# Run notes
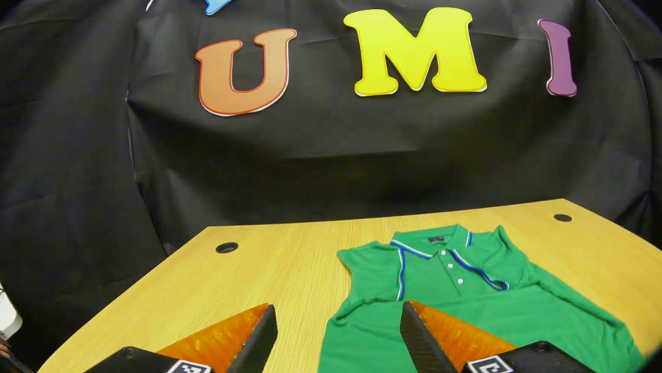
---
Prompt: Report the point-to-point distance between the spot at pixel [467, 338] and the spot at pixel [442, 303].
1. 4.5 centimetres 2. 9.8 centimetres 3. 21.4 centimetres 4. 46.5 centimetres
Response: 3. 21.4 centimetres

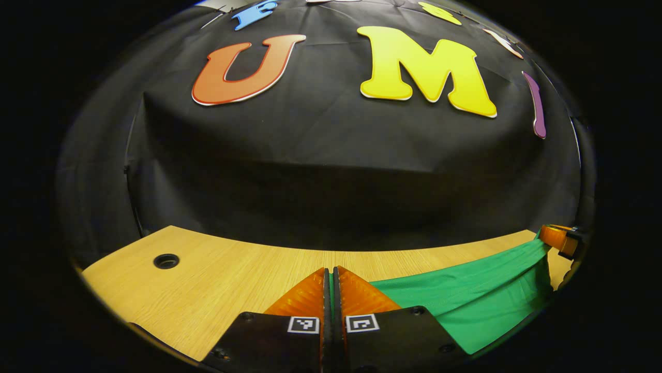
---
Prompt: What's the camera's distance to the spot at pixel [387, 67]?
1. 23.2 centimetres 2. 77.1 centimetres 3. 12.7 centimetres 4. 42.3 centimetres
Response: 1. 23.2 centimetres

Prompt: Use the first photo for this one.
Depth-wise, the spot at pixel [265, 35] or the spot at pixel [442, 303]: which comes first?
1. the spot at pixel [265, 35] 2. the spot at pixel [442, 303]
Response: 2. the spot at pixel [442, 303]

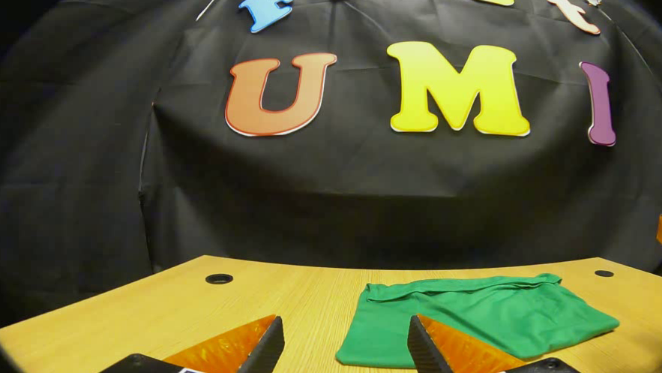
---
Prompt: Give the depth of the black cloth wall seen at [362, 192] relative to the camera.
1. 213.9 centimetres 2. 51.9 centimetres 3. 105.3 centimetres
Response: 2. 51.9 centimetres

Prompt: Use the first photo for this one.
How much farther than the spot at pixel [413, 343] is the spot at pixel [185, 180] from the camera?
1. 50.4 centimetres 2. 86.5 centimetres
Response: 1. 50.4 centimetres

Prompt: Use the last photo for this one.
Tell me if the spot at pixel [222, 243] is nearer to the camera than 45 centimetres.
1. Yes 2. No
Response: 2. No

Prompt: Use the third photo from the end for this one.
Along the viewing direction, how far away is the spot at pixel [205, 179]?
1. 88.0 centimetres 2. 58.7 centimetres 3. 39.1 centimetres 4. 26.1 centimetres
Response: 2. 58.7 centimetres

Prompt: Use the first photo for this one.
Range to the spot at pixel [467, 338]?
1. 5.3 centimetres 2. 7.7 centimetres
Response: 2. 7.7 centimetres

